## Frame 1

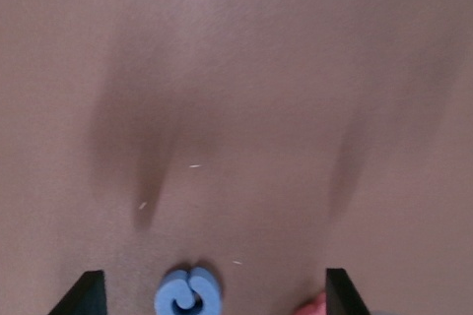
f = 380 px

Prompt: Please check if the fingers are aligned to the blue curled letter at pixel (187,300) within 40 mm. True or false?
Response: True

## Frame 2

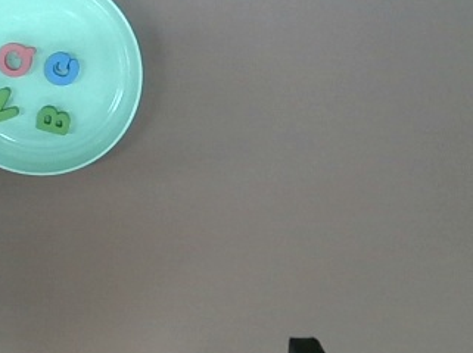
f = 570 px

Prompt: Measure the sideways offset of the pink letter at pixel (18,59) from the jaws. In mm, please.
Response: Left: 120 mm

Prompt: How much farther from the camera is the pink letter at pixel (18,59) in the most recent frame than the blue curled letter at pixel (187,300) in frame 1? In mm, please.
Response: 370 mm

